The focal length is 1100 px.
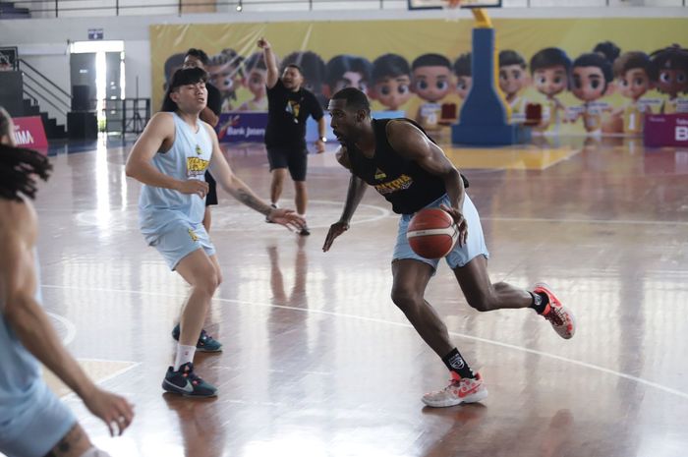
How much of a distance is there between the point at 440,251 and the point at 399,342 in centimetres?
168

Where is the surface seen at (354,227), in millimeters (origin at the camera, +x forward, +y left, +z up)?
(12445, -116, 11)

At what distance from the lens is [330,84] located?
107 feet

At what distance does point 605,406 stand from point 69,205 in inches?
409

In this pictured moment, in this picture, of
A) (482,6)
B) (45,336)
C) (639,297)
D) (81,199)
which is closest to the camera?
(45,336)

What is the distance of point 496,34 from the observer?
3108 cm

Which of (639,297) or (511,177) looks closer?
(639,297)

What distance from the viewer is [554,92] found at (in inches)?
1235

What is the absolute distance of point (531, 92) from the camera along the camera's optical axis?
103 feet

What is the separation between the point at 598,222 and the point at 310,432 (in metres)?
8.11

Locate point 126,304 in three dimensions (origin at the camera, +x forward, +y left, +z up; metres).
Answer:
(8.34, 1.65, -0.57)

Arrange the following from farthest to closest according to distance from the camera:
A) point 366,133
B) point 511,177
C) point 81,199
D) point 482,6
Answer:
1. point 482,6
2. point 511,177
3. point 81,199
4. point 366,133

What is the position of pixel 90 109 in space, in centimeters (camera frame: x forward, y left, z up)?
(3366, 772, 363)

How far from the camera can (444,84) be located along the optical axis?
31891mm

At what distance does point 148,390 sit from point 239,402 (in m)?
0.57

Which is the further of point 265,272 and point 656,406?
point 265,272

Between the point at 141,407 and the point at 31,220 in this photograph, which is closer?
the point at 31,220

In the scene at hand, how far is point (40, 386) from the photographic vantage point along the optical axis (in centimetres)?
312

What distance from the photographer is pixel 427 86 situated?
32031 mm

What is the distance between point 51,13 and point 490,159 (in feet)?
61.6

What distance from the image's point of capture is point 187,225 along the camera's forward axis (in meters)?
6.09

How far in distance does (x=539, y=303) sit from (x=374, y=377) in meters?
1.05

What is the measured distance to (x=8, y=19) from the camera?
33938 millimetres
